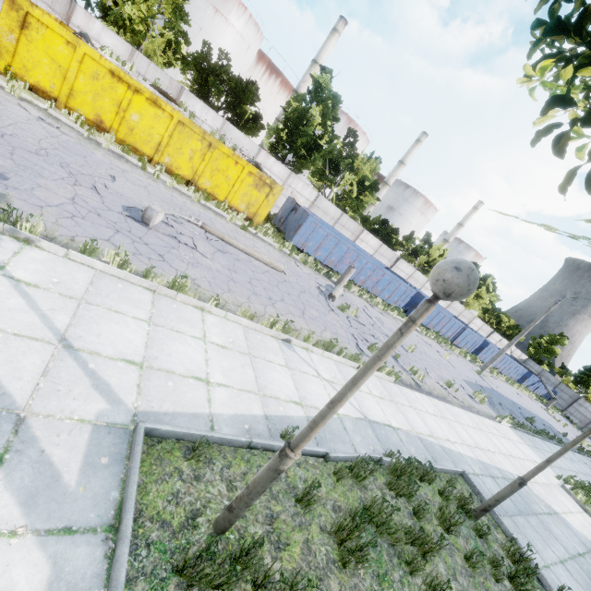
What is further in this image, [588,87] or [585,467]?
[585,467]

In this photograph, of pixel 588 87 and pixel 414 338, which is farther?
pixel 414 338

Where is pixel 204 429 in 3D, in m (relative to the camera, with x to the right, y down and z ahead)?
(-1.21, 1.79, 3.93)

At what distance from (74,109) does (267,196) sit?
28.4ft

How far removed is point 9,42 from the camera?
34.1 ft

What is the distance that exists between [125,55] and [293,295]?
17521mm

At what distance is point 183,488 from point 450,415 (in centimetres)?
1067

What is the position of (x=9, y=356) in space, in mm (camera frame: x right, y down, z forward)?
(-3064, 658, 3168)

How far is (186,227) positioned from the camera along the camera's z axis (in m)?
9.79

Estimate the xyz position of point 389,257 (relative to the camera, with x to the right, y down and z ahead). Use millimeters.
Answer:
(9555, -3907, 30125)

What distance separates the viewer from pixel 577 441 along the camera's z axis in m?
5.49

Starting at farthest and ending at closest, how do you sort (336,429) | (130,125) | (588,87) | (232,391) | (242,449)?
(130,125), (336,429), (232,391), (242,449), (588,87)

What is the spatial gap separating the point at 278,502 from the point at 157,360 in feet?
8.38

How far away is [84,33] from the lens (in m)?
13.1

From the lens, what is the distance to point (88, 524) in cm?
248

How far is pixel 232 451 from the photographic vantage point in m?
3.93

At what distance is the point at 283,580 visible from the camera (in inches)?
114

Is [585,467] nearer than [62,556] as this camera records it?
No

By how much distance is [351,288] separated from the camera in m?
18.5

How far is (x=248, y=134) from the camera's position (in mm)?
23109

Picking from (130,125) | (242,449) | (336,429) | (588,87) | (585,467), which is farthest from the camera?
(585,467)

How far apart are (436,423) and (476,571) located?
468 cm

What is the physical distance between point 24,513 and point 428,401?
36.5ft
